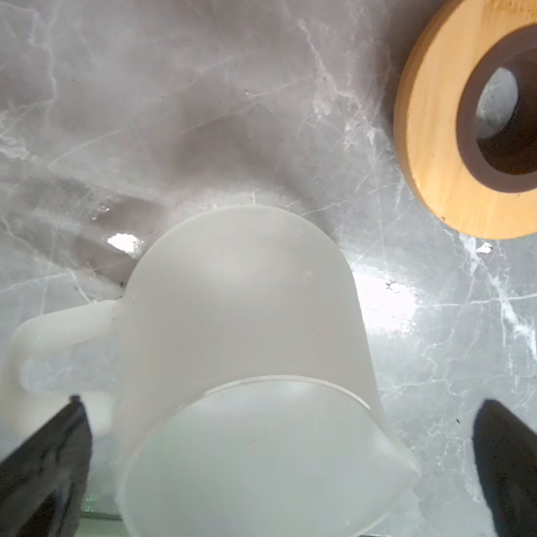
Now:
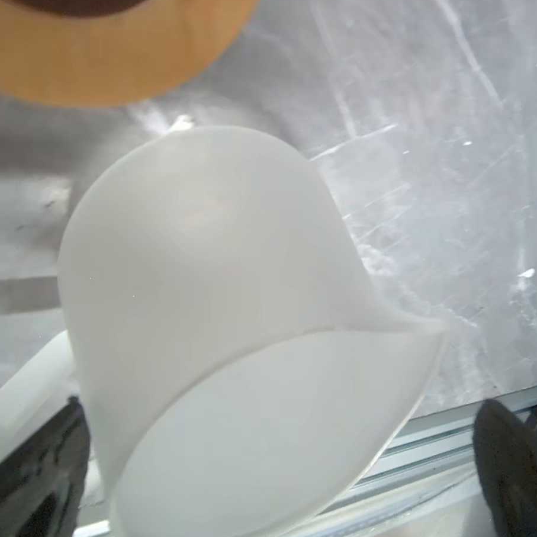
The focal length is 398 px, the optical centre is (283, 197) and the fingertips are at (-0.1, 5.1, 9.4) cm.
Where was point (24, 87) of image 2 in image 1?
[458, 222]
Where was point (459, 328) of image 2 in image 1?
out of view
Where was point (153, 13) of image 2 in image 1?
[536, 194]
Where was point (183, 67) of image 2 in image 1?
out of view
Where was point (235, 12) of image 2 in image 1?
out of view
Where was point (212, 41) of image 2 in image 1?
out of view
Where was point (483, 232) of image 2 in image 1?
out of view
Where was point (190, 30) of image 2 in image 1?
out of view
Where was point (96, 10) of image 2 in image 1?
[510, 189]
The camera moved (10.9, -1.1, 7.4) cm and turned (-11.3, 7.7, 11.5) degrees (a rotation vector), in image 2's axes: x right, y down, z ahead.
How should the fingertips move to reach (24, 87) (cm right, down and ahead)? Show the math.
Same point in image 1: (458, 222)
Lens distortion: small
Without the rotation = (458, 222) rotated by (11.3, -7.7, -11.5) degrees = (393, 115)
Shift in x = 393 - 24 = 369 px
Pixels from centre = 393 - 283 = 110 px
Depth = (focal length * move right - pixels from centre * move ahead) / shift = (398 * 10.9 - 110 * 7.4) / 369 = (4338.2 - 814) / 369 = 3524.2 / 369 = 9.6 cm
Right of the camera = (x - centre x) * depth / focal length = (24 - 283) * 9.6 / 398 = -6.2 cm
Down from the camera = (y - centre y) * depth / focal length = (87 - 197) * 9.6 / 398 = -2.7 cm
From the fingertips = (right, down, depth) - fingertips = (-6.2, -2.7, 9.6) - (-0.1, 5.1, 9.4) = (-6.1, -7.8, 0.2) cm
Between the fingers? no
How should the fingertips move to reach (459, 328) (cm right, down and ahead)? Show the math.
Same point in image 1: out of view, so can't triangulate
Estimated depth ~ 26.7 cm
Right of the camera ~ 11.8 cm
Down from the camera ~ 8.2 cm
From the fingertips = (right, down, depth) - fingertips = (11.8, 8.2, 26.7) - (-0.1, 5.1, 9.4) = (11.9, 3.1, 17.3) cm
Between the fingers? no
